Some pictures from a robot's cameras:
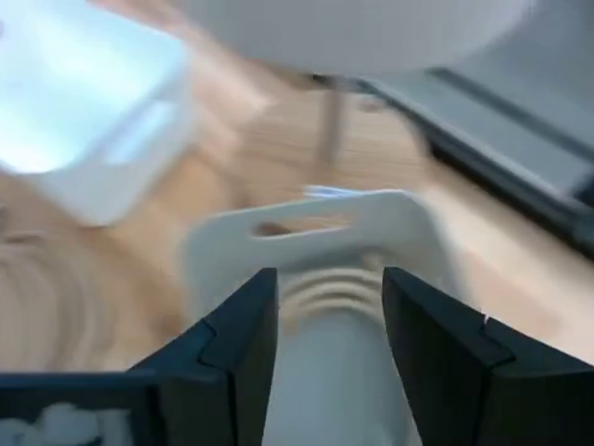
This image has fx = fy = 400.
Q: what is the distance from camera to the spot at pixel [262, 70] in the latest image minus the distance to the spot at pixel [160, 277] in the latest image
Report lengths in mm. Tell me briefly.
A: Something like 109 millimetres.
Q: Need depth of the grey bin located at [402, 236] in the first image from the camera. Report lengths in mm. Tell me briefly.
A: 223 millimetres.
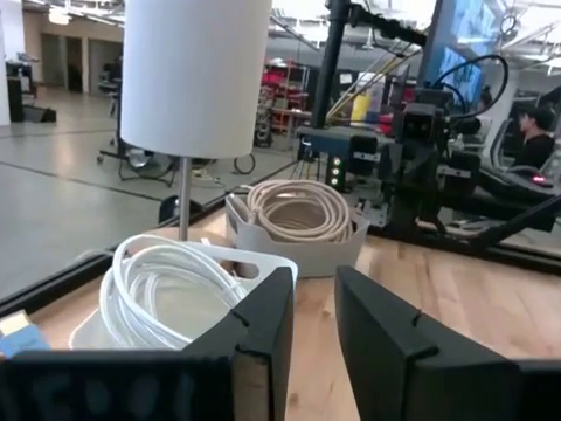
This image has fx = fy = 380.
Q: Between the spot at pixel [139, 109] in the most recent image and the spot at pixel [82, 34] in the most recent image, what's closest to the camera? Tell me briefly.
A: the spot at pixel [139, 109] in the most recent image
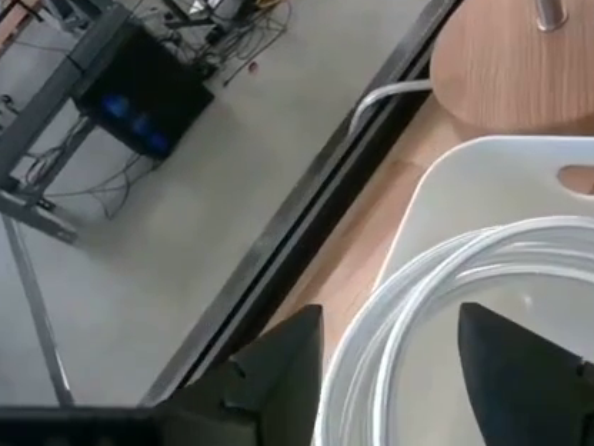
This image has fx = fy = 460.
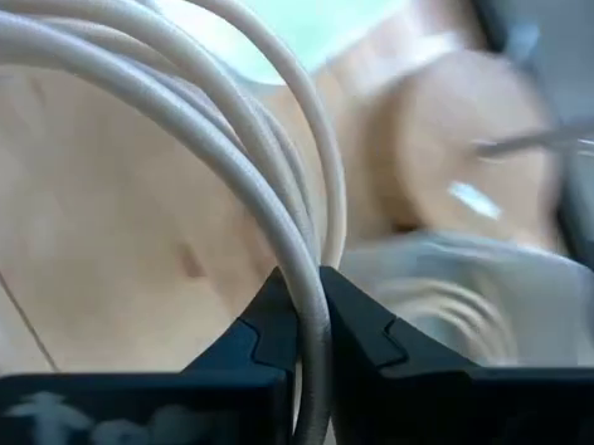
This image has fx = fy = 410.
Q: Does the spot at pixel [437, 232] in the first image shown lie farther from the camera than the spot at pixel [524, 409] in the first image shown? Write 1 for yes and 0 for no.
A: 1
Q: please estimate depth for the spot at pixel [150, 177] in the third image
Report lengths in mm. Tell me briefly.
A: 2742 millimetres.
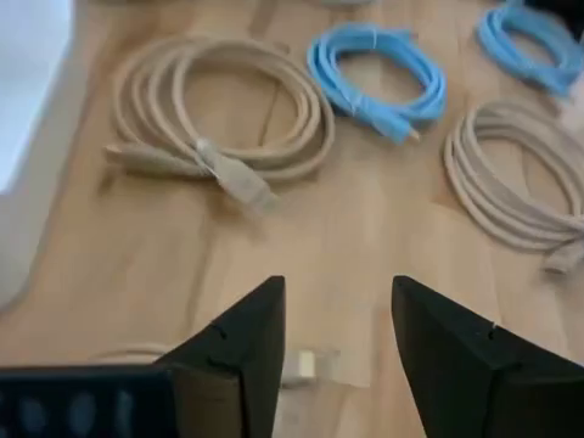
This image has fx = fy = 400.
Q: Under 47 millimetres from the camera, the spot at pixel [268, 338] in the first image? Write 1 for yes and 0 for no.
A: 0
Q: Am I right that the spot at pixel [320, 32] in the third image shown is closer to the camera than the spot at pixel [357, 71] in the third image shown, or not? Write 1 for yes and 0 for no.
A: 0
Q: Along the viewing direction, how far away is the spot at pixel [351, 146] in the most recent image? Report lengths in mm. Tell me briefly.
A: Approximately 307 millimetres.
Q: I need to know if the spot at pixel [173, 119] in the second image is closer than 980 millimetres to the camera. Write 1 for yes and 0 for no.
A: 1
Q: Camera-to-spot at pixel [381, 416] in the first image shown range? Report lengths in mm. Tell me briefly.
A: Its depth is about 232 millimetres.
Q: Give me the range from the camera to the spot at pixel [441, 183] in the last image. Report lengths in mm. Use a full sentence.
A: The camera is 308 millimetres from the spot at pixel [441, 183] in the last image.
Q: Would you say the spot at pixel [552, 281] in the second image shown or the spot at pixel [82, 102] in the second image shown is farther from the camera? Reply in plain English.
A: Farther: the spot at pixel [82, 102] in the second image shown
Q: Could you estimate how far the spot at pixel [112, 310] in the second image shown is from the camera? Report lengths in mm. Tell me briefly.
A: 269 millimetres.
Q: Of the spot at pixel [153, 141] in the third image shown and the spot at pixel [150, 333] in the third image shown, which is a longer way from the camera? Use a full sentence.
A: I think the spot at pixel [153, 141] in the third image shown.
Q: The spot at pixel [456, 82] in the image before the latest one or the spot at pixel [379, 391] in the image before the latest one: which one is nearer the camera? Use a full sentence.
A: The spot at pixel [379, 391] in the image before the latest one sits closer.
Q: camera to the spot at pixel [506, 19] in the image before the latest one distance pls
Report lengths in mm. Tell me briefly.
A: It's 319 millimetres away.
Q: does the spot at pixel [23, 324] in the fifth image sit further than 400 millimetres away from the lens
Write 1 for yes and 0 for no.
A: 0
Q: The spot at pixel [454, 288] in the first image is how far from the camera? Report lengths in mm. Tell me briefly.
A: Somewhere near 189 millimetres.
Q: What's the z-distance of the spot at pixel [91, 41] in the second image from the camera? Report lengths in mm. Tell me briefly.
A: Estimated at 4736 millimetres.
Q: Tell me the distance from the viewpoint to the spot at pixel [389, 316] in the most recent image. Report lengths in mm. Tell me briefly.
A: Maybe 234 millimetres.
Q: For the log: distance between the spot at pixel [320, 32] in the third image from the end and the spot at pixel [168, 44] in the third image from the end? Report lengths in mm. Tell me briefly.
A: 1318 millimetres or so.
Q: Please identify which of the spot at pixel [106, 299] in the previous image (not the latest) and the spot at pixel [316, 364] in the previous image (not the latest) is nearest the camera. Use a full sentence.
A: That would be the spot at pixel [316, 364] in the previous image (not the latest).
